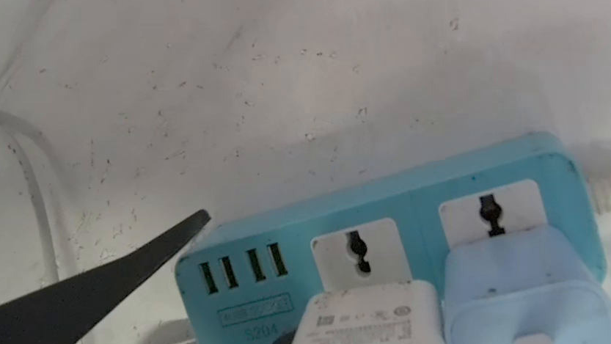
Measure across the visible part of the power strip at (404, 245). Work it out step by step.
True span ≈ 15.4 cm
Edges: (182, 298), (590, 201)
Span in the image = sqrt((590 - 182)^2 + (298 - 201)^2) = 419 px
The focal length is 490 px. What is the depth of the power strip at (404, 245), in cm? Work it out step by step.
Depth = focal length * true span / span in the image = 490 * 15.4 / 419 = 18.0 cm
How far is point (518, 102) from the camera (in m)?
0.189
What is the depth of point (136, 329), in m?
0.248
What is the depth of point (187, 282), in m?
0.198
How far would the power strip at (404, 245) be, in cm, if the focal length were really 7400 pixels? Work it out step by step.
Depth = focal length * true span / span in the image = 7400 * 15.4 / 419 = 272.0 cm
